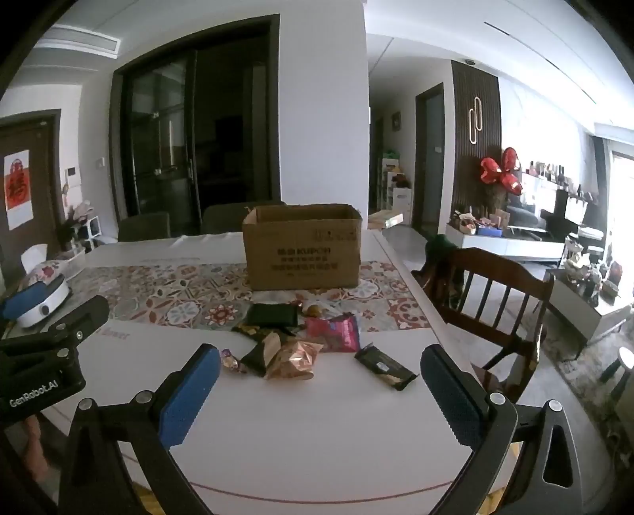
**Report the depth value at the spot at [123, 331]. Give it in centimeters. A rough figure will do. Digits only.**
36

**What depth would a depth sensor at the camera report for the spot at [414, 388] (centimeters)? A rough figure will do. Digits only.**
28

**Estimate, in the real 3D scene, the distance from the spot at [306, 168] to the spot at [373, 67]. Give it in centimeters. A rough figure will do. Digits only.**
237

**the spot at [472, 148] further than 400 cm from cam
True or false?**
False.

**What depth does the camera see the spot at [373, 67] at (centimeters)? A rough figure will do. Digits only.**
237

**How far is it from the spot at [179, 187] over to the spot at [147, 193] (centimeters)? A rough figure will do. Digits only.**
36

